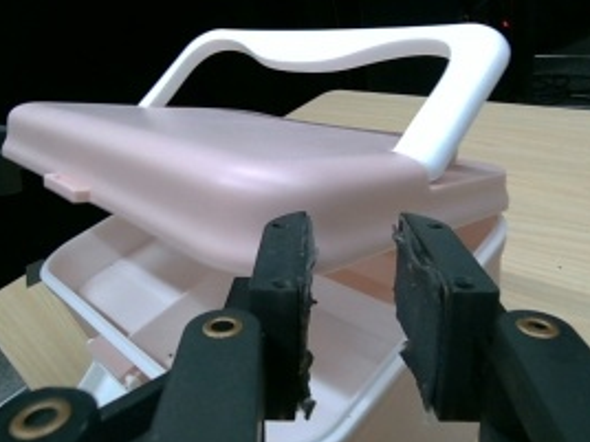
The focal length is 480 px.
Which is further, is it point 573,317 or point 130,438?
point 573,317

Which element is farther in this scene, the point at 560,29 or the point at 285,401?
the point at 560,29

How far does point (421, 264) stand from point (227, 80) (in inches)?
59.86

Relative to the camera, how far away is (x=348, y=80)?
5.723 ft

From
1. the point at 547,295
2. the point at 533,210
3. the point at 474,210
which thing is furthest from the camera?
the point at 533,210

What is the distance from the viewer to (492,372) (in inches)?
2.72

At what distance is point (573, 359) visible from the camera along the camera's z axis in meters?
0.059

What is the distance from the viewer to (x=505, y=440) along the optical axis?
0.065 meters

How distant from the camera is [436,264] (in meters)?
0.080

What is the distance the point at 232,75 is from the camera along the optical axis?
152.4 centimetres

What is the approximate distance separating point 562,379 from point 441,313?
0.79 inches

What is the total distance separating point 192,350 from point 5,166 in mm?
243

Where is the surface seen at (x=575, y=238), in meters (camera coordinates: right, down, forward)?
(0.225, 0.014, 0.375)

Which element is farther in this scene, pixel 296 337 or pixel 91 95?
pixel 91 95

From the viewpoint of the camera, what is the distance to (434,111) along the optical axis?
0.174 metres

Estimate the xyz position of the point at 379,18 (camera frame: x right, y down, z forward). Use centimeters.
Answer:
(29.1, -69.3, 162.5)

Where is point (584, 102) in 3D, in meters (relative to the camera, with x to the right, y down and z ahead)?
(1.138, -0.468, 1.832)

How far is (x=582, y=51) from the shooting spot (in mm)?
1994

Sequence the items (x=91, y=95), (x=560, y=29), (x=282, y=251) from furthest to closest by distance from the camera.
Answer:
1. (x=560, y=29)
2. (x=91, y=95)
3. (x=282, y=251)

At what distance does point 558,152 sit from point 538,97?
5.637ft

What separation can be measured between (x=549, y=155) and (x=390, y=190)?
16.49 inches

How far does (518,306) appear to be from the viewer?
1.087 ft
